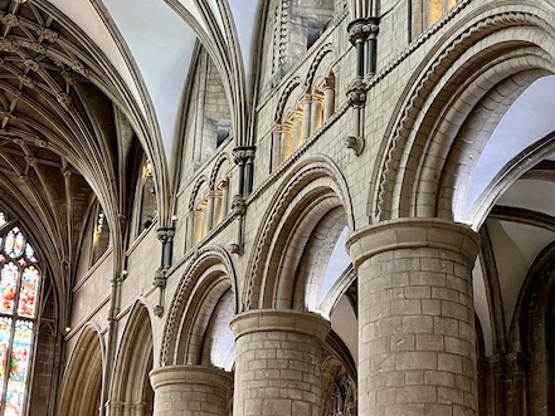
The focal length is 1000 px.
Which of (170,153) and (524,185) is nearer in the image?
(524,185)

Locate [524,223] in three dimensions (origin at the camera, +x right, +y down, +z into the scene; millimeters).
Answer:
(4348, 281, 17900)

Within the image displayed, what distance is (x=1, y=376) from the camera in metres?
29.0

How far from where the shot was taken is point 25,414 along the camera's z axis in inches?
1137

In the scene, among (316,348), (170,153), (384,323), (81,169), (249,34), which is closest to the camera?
(384,323)

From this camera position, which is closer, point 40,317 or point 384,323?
point 384,323

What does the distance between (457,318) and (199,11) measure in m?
9.41

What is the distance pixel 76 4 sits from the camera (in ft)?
71.3

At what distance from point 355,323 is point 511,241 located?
4393 millimetres

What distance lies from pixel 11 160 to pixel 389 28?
723 inches

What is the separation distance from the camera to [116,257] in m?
24.6

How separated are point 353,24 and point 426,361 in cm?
528

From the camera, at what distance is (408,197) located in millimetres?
12014

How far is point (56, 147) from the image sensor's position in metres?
26.8

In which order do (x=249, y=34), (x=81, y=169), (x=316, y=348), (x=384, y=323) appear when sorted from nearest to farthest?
(x=384, y=323)
(x=316, y=348)
(x=249, y=34)
(x=81, y=169)

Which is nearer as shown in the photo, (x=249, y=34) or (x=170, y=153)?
(x=249, y=34)

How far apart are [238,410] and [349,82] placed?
5116 millimetres

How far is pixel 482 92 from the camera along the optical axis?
11753 mm

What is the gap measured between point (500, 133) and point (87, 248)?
60.8 feet

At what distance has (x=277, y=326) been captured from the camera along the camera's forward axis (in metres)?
15.2

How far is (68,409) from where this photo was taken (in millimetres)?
28662

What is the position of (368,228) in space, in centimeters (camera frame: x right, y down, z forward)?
(107, 25, 1195)

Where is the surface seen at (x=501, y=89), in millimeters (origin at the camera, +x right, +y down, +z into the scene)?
(2555, -1337, 11722)
